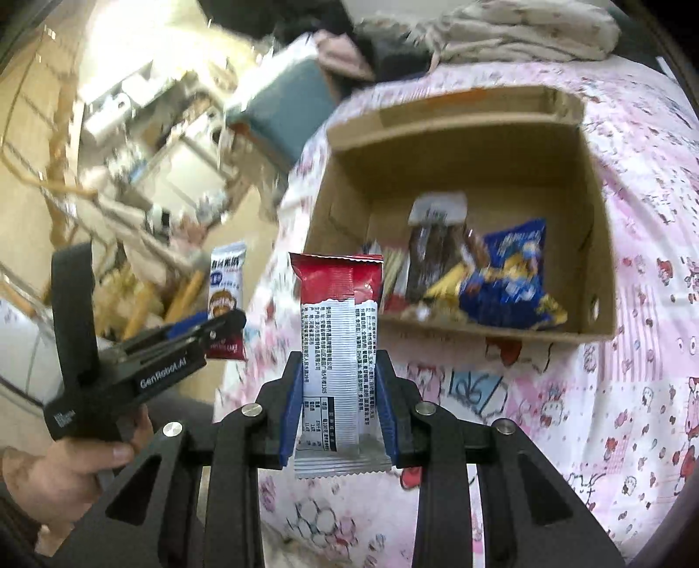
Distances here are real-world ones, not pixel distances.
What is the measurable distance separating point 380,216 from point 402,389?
0.964 ft

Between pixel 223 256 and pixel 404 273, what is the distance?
0.626ft

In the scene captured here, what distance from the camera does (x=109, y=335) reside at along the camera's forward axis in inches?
61.79

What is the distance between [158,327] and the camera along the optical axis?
20.1cm

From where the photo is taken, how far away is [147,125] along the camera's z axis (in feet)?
6.316

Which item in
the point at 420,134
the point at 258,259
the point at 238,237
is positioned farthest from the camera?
the point at 238,237

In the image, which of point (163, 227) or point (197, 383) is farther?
point (163, 227)

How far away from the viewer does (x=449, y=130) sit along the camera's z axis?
0.680 feet

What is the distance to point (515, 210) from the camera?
243mm

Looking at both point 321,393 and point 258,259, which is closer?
point 321,393

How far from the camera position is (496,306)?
0.174m

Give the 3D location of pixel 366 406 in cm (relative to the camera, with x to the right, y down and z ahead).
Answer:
(1.2, 4.9, 10.7)

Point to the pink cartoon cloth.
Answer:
(633,414)

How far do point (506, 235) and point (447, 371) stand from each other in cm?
15.0

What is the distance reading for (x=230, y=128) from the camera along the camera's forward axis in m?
0.491

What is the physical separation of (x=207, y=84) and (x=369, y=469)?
3.299 metres

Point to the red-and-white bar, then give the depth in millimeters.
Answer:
[336, 344], 113 millimeters

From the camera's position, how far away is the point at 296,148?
59.5 centimetres

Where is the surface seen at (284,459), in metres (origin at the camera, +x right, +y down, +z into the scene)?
(-0.016, 0.049, 0.066)
